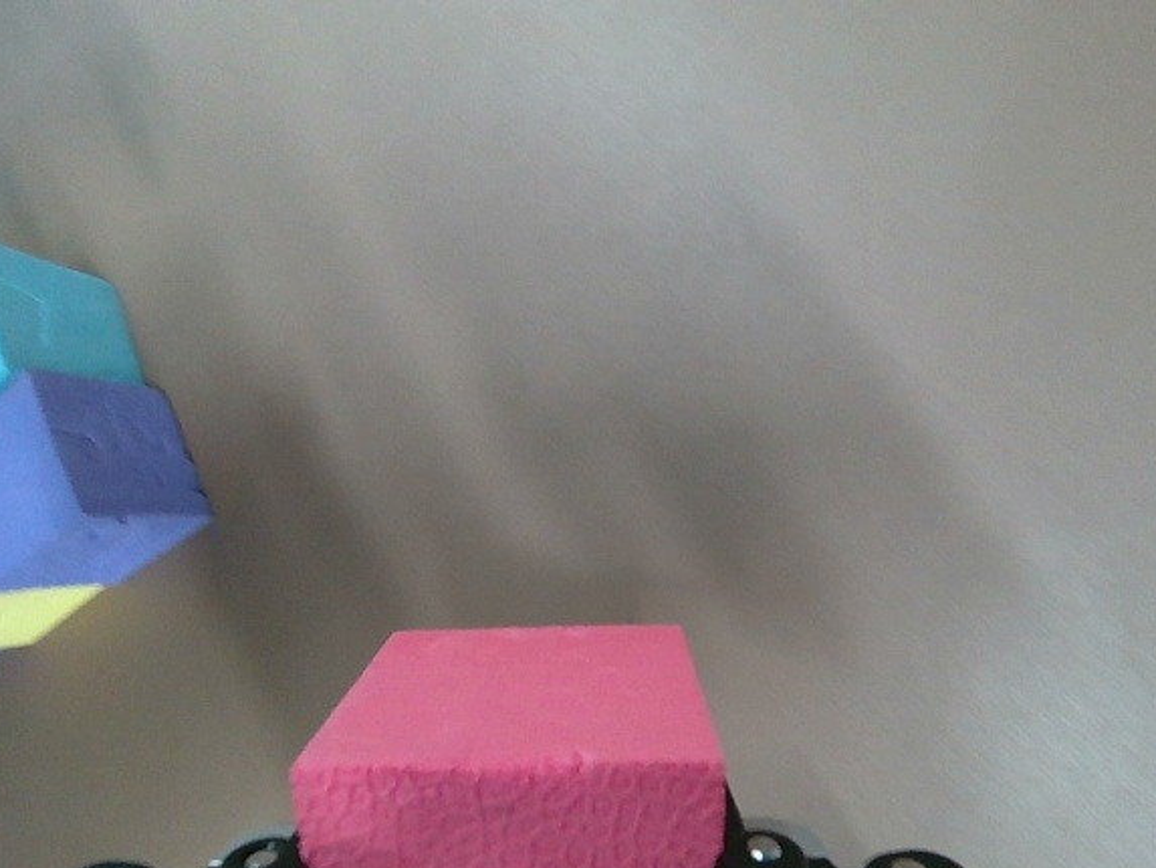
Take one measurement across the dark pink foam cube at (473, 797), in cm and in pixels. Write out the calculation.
True span ≈ 6.0 cm
Edges: (295, 797), (725, 797)
Apparent span = 725 - 295 = 430 px
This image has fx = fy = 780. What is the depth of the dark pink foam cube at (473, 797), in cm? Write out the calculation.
Depth = focal length × true span / apparent span = 780 × 6.0 / 430 = 10.9 cm
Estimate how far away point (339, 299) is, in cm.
30.1
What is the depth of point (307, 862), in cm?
11.1
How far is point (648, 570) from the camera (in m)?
0.253
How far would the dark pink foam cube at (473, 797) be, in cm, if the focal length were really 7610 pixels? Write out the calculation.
Depth = focal length × true span / apparent span = 7610 × 6.0 / 430 = 106.2 cm
